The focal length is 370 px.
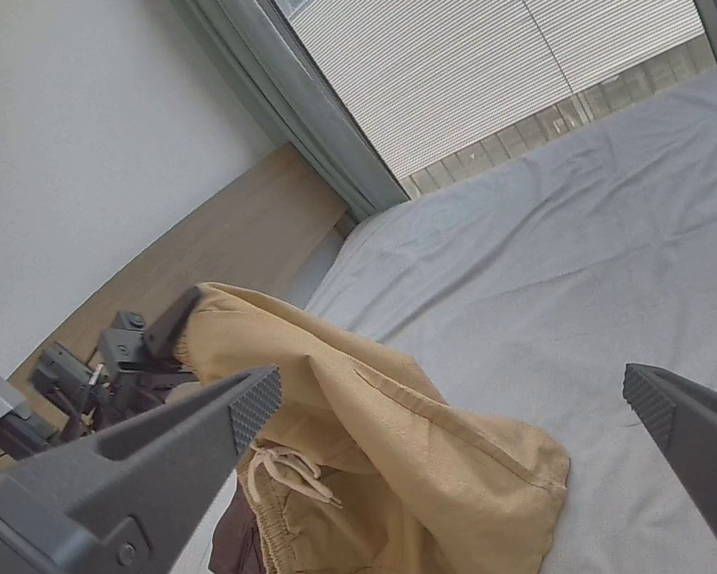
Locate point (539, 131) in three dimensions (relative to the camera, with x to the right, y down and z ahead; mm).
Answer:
(653, -549, 1158)

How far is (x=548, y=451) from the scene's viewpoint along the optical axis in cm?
39.8

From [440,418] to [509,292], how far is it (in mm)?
413

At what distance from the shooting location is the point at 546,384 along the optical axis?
1.635 ft

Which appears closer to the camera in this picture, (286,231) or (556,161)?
(556,161)

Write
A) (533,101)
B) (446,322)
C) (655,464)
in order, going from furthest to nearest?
(533,101)
(446,322)
(655,464)

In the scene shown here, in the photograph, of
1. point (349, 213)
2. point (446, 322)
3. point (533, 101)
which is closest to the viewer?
point (446, 322)

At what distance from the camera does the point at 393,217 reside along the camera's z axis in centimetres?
145.0

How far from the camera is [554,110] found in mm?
1084

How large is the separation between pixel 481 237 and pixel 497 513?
705mm

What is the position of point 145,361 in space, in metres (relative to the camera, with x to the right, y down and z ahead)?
(-0.187, 0.072, 0.325)

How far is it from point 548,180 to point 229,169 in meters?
1.16

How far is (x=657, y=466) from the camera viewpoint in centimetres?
31.3

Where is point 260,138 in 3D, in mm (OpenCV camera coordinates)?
(-444, -611, 1534)

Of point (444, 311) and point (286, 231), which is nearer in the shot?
point (444, 311)

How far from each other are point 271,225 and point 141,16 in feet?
3.33

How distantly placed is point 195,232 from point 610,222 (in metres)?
1.18

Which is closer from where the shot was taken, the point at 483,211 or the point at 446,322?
the point at 446,322

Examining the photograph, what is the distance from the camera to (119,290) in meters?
1.01

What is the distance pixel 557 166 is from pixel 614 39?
532mm

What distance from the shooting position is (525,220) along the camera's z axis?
2.677ft

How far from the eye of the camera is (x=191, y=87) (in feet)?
4.35

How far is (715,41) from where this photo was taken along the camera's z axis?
24.69 inches
